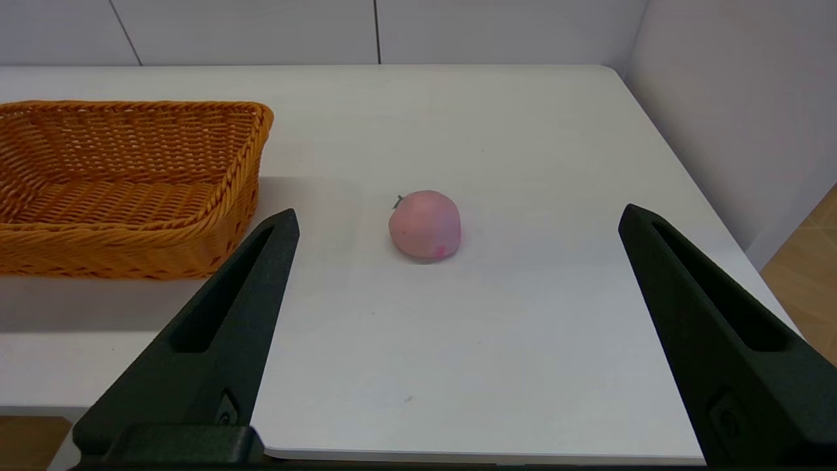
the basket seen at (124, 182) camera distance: 431 mm.
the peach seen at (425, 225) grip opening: 59 mm.
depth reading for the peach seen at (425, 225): 329 mm.
